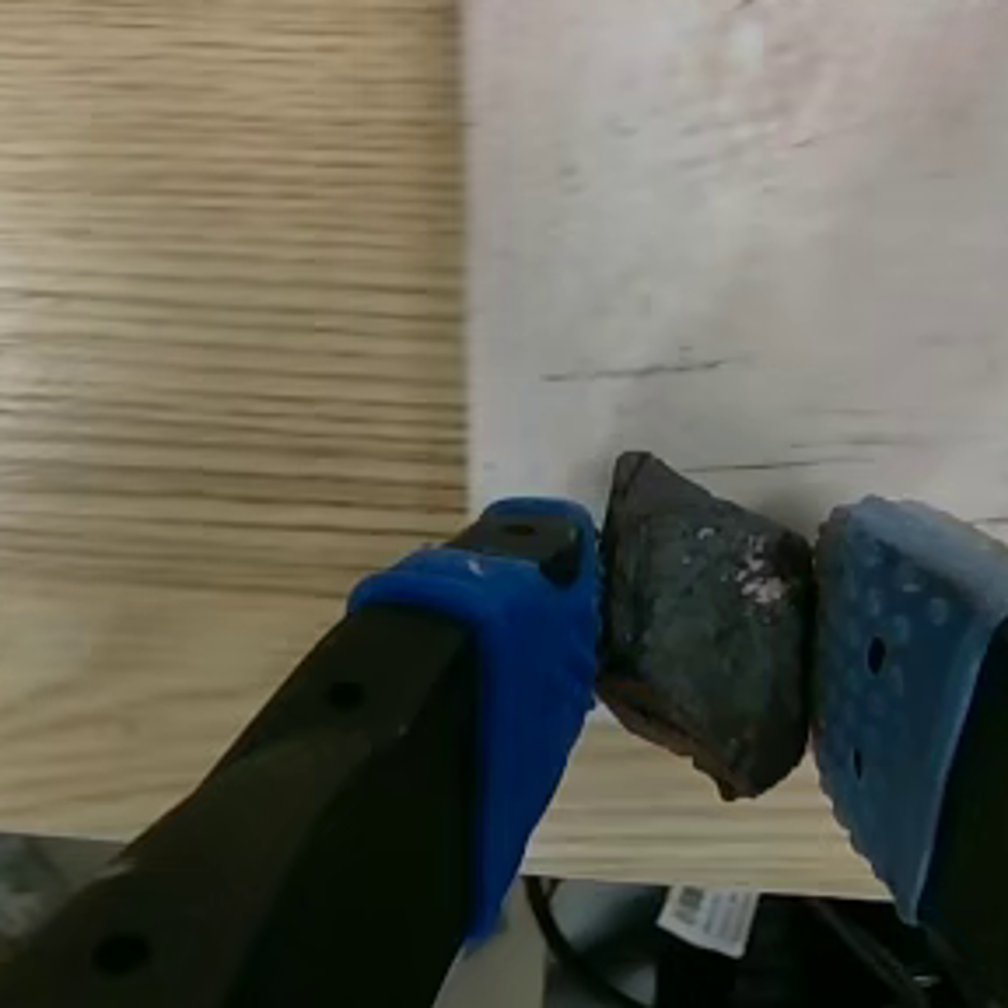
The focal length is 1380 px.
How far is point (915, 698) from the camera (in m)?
0.127
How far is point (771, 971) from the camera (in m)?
0.402
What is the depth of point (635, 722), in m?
0.154
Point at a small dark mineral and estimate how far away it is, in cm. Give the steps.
Location: (691, 603)
Edges: (604, 623), (810, 630)
Span in pixels = sqrt((810 - 604)^2 + (630 - 623)^2) = 206 px
True span ≈ 2.2 cm
Depth = focal length * true span / span in pixels = 1380 * 2.2 / 206 = 14.7 cm
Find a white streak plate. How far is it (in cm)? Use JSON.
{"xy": [887, 201], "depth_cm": 10.8}
